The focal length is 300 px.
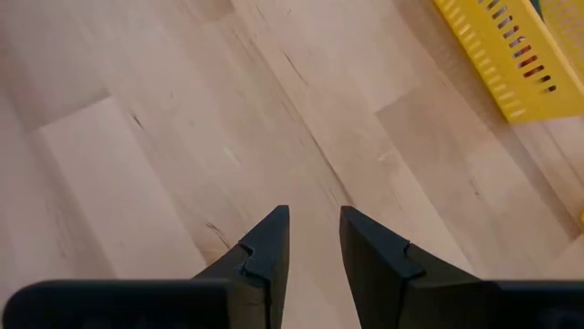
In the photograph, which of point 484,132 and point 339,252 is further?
point 484,132

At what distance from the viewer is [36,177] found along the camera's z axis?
0.15 meters

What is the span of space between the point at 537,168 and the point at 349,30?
0.17 meters

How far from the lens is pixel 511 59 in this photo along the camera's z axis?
18.9cm

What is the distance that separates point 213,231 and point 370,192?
96mm

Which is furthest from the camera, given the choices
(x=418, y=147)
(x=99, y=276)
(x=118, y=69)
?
(x=418, y=147)

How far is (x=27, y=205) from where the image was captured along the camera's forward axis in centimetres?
14.9

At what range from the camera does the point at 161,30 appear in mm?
181

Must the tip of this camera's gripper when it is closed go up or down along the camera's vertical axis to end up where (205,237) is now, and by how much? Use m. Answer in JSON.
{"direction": "down", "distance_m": 0.020}

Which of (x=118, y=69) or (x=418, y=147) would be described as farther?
(x=418, y=147)

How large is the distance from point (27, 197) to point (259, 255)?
150 millimetres

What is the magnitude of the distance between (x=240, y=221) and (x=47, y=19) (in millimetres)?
161

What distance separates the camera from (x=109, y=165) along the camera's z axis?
160 mm

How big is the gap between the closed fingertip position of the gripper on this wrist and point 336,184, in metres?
0.07

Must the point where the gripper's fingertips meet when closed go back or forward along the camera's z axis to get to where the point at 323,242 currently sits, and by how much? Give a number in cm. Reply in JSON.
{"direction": "forward", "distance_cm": 6.3}

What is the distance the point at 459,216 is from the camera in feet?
0.63

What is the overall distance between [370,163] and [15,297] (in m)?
0.18

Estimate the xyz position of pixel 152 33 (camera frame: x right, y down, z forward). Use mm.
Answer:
(-84, -81, 180)

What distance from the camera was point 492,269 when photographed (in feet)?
0.62

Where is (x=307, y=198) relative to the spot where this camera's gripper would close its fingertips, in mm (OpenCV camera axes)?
(0, 1, 67)

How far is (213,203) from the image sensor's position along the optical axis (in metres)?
0.17

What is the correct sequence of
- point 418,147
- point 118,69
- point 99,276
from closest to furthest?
point 99,276 < point 118,69 < point 418,147

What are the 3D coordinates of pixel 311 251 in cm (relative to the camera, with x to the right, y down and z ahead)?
(1.2, 4.9, 17.0)

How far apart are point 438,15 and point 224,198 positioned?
0.21 m

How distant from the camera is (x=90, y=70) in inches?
6.63

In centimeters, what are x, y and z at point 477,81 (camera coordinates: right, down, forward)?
(13.9, -6.2, 21.8)
